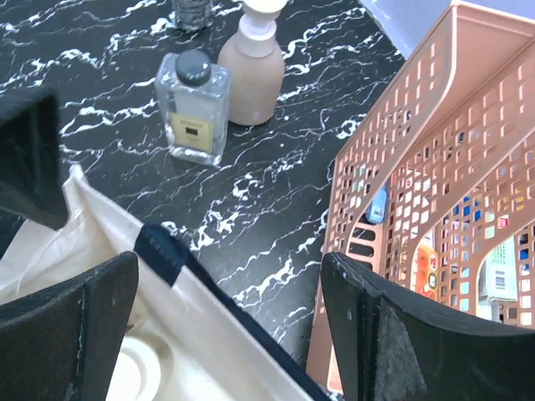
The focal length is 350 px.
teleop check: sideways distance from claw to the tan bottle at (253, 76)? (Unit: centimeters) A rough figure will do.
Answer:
right 2 cm
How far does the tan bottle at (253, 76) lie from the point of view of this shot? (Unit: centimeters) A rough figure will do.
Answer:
43 cm
